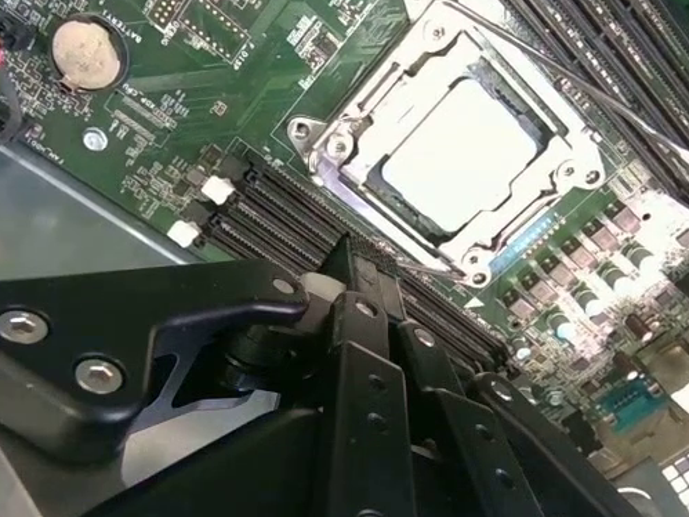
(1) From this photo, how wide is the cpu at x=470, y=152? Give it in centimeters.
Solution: 4.4 cm
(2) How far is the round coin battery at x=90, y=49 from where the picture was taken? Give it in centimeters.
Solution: 16.6 cm
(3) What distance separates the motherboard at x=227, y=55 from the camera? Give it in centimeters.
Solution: 17.5 cm
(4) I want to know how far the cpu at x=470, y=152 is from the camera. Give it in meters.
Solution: 0.188 m
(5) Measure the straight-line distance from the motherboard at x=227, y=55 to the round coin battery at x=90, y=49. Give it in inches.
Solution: 1.6 in
